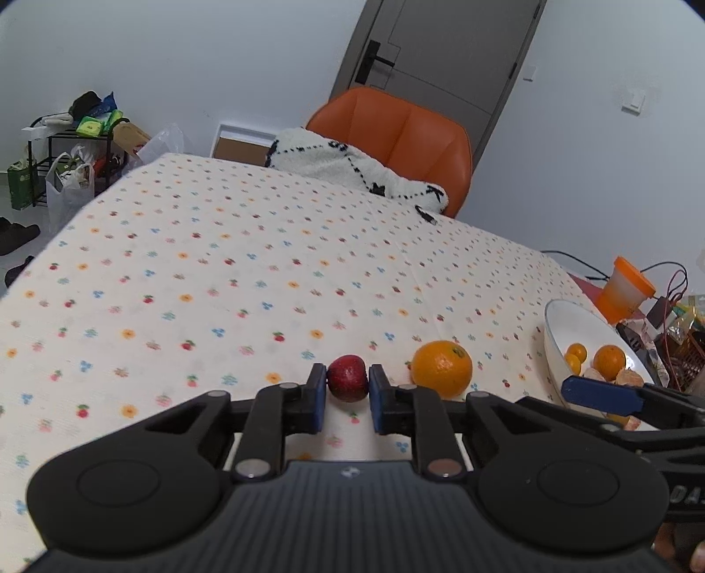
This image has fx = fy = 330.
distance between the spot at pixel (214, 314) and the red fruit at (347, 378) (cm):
9.8
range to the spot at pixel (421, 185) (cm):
80.4
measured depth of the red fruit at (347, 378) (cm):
15.2
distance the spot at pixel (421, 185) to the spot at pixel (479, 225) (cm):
93.1
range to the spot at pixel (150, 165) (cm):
32.7
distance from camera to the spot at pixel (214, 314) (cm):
19.4
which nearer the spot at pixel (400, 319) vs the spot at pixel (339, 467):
spot at pixel (339, 467)
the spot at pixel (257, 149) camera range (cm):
140.0
